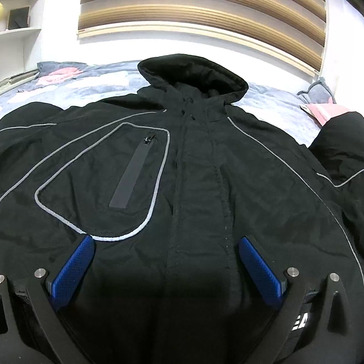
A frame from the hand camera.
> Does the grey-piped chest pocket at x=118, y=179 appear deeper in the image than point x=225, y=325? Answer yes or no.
yes
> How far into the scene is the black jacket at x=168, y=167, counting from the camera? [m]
0.165 meters
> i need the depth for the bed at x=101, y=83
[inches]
17.0 inches
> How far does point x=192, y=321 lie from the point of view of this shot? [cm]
6.7 centimeters
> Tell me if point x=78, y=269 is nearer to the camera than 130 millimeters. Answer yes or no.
yes
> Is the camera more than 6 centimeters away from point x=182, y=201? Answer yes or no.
yes
